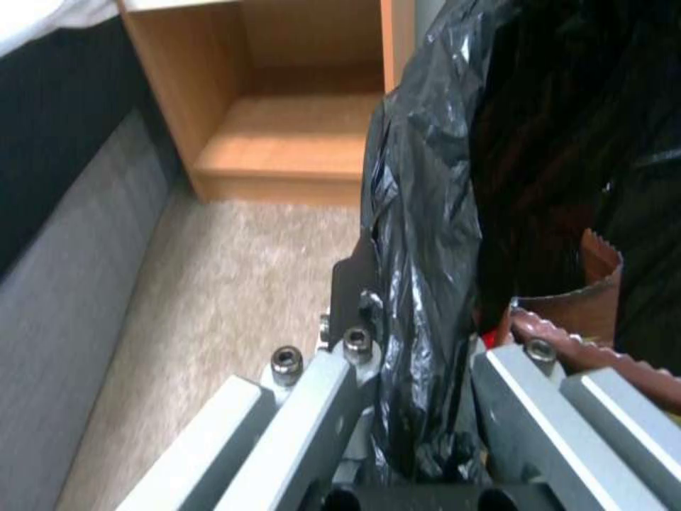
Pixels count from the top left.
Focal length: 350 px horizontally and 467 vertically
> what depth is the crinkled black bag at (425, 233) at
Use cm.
10.4 cm
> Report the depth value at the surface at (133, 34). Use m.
0.490 m
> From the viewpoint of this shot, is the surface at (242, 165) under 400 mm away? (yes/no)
no
